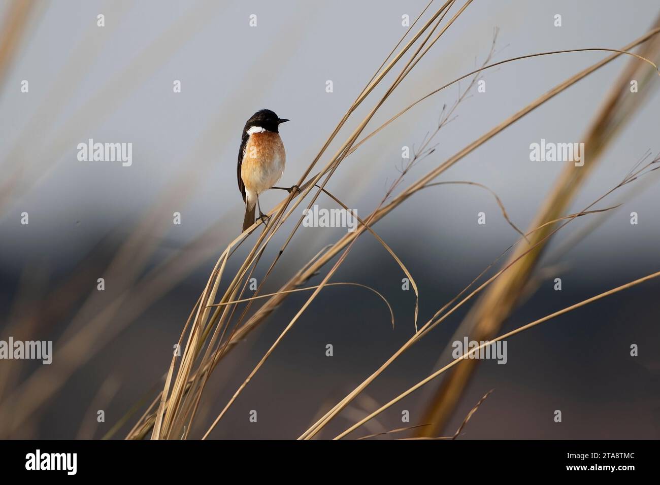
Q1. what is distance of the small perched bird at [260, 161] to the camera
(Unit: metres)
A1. The z-distance from the camera to the small perched bird at [260, 161] is 0.911m.

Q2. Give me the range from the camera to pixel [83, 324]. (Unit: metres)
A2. The depth of pixel [83, 324] is 0.645m.

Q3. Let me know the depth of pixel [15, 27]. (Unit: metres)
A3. In camera coordinates, pixel [15, 27] has a depth of 0.501m.

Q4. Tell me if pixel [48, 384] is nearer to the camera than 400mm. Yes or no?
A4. No

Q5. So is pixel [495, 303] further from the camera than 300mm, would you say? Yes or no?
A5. Yes

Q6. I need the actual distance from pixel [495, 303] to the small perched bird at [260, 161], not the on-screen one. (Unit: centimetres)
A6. Pixel [495, 303] and the small perched bird at [260, 161] sit about 39.7cm from each other.

